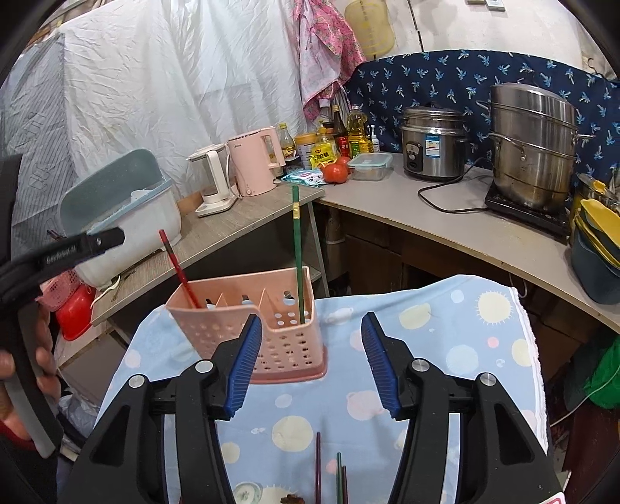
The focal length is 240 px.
[INFO] the spot at column 483, row 163 rearward offset from the spot at column 318, row 351: 0.500m.
[INFO] the spot at column 310, row 463 camera distance: 0.210m.
[INFO] the spot at column 450, row 208 compared to the spot at column 412, row 268, nearer: The spot at column 450, row 208.
[INFO] sensor-to-spot at column 191, row 154 distance: 0.780m.
[INFO] range to the spot at column 325, row 62: 0.892m.
[INFO] measured distance the spot at column 318, row 351 to the spot at column 483, row 163: 1.049m.
